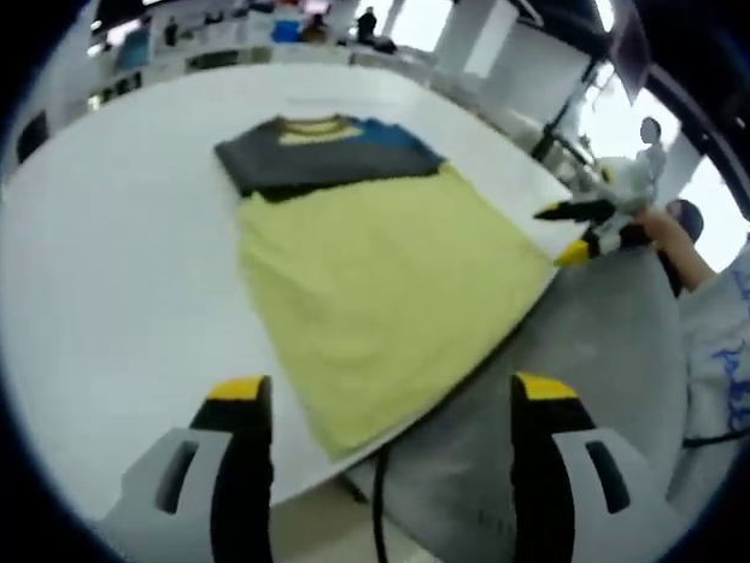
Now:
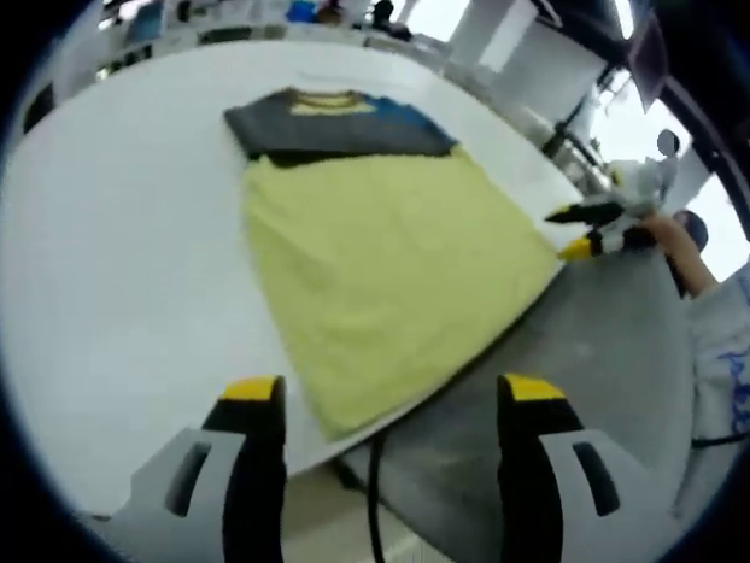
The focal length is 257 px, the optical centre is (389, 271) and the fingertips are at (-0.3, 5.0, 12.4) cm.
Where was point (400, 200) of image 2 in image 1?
[392, 224]
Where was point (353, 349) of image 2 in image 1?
[352, 373]
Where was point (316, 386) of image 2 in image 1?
[317, 408]
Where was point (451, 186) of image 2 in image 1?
[441, 204]
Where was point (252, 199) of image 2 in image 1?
[248, 238]
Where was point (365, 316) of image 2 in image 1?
[362, 341]
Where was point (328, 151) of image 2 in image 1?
[318, 182]
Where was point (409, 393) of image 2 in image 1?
[407, 411]
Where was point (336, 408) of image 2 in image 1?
[337, 429]
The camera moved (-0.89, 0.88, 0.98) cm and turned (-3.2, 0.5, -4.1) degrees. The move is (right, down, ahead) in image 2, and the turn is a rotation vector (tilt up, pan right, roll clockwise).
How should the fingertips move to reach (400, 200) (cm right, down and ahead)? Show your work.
In image 1: (392, 224)
Lens distortion: too large to triangulate
Depth by eye ≈ 26.0 cm
Right of the camera = (x − centre x) × depth ÷ focal length = (400 − 389) × 26.0 ÷ 257 = 1.1 cm
Down from the camera = (y − centre y) × depth ÷ focal length = (200 − 271) × 26.0 ÷ 257 = -7.2 cm
From the fingertips = (right, down, depth) − fingertips = (1.1, -7.2, 26.0) − (-0.3, 5.0, 12.4) = (1.4, -12.2, 13.6) cm
Would closing now pinch that exact spot? no
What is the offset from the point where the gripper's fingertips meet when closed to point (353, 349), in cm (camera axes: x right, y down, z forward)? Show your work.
In image 1: (352, 373)
Lens distortion: small
With the camera's turn undone = (352, 373) rotated by (3.2, -0.5, 4.1) degrees = (344, 354)
Shift in x = 344 − 353 = -9 px, too small to triangulate
Depth by eye ≈ 15.9 cm
Right of the camera ≈ -2.3 cm
Down from the camera ≈ 5.0 cm
From the fingertips = (right, down, depth) − fingertips = (-2.3, 5.0, 15.9) − (-0.3, 5.0, 12.4) = (-2.0, 0.0, 3.5) cm
Would closing now pinch that exact spot? no
